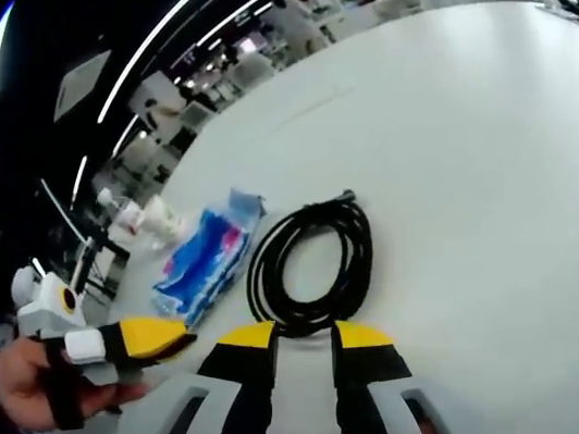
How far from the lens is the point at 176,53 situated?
3.312m

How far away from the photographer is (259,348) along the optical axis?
0.076 metres

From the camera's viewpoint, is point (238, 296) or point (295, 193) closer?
point (238, 296)

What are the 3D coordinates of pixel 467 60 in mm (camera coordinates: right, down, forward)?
(280, -251, 217)

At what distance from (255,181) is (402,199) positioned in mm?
227

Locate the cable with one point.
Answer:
(316,263)

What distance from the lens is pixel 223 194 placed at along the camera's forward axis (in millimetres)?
386

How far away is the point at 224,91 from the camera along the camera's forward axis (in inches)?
122.39

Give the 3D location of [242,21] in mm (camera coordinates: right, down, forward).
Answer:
(-670, -2605, 2197)

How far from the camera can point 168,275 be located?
26.5 cm

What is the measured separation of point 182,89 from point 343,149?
3.081 m

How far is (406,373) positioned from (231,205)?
0.913 ft

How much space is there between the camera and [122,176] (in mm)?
4165

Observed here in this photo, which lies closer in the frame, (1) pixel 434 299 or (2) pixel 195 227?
(1) pixel 434 299

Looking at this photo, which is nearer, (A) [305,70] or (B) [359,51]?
(B) [359,51]

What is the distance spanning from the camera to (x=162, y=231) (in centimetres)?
36.5

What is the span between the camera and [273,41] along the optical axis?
249.8 centimetres

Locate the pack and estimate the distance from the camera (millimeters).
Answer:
(206, 258), 252 millimeters

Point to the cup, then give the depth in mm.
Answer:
(163, 228), 364 mm

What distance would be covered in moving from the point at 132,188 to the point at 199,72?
310.3 cm
